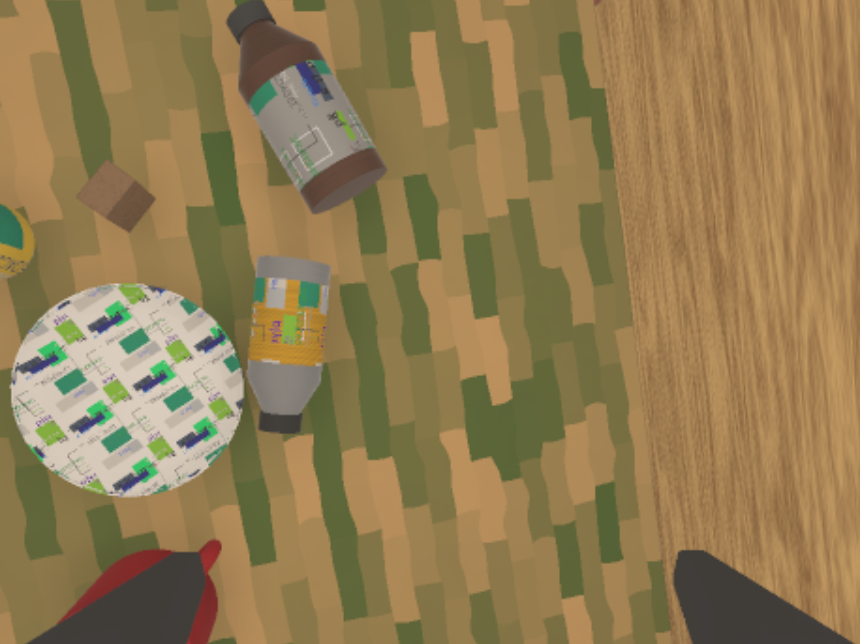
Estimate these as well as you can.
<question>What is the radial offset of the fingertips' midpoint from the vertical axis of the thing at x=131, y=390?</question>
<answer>148 mm</answer>
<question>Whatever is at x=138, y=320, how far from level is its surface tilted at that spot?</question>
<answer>0 deg</answer>
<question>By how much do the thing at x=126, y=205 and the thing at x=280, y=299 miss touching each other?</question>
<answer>83 mm</answer>
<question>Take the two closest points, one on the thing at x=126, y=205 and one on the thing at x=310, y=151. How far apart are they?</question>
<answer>88 mm</answer>
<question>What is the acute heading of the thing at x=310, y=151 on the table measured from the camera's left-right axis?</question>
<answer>59 deg</answer>
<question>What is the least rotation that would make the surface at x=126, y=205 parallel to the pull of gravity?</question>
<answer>1 deg</answer>
